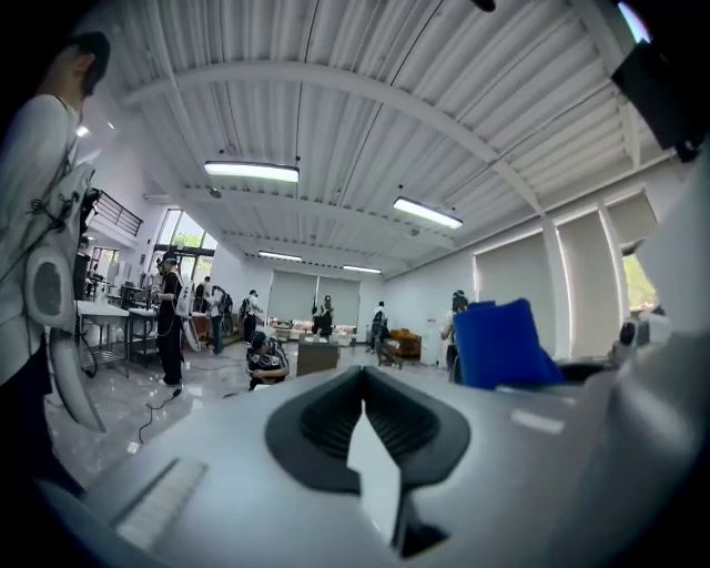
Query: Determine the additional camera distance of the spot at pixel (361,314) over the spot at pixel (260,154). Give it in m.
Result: 3.75 m.
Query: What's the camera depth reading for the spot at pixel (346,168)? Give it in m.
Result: 2.04 m.
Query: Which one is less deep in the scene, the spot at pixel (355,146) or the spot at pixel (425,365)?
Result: The spot at pixel (355,146).
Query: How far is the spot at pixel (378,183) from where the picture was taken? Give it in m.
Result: 2.30 m.
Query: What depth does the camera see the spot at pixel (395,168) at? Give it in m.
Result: 1.99 m.
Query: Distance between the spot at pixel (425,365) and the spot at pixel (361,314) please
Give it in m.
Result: 2.53 m.
